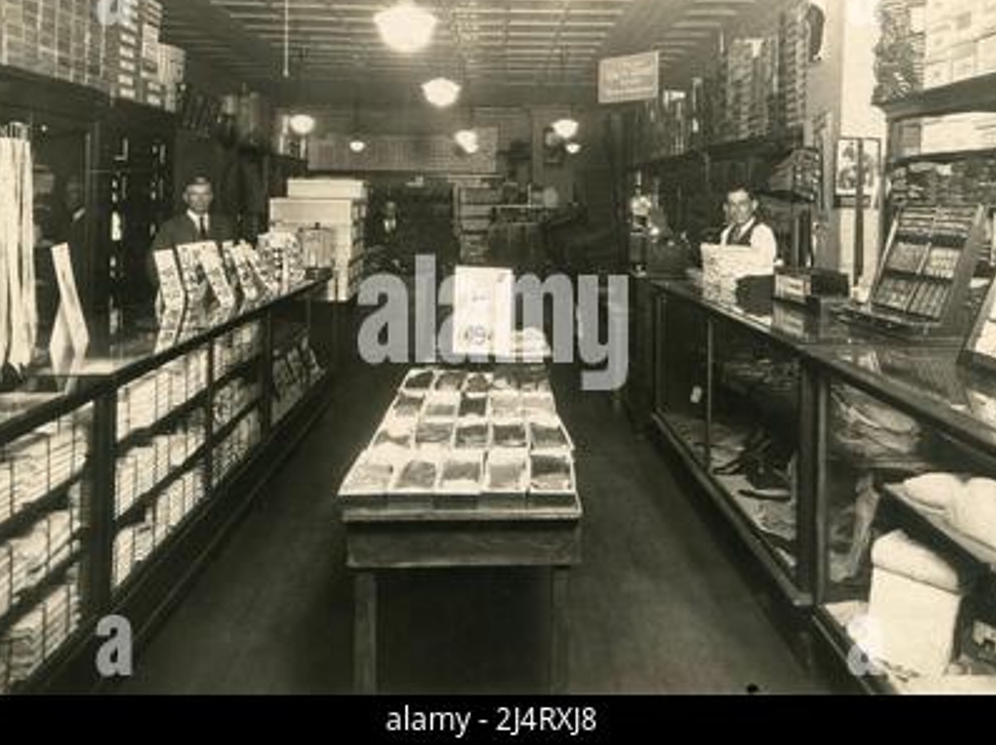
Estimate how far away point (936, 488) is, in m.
3.025
